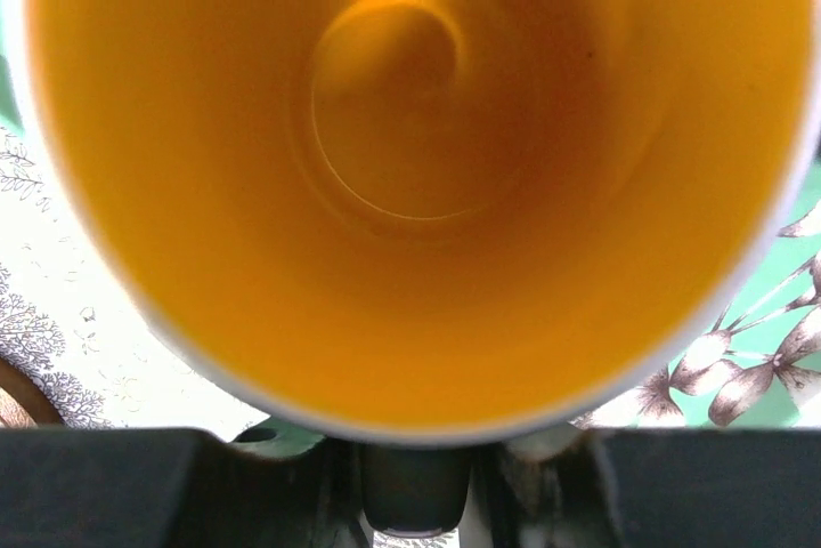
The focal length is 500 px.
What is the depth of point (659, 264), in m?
0.070
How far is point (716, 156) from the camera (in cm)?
6.7
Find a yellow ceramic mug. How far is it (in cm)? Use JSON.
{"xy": [433, 200], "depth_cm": 16.4}
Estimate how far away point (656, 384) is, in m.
0.200
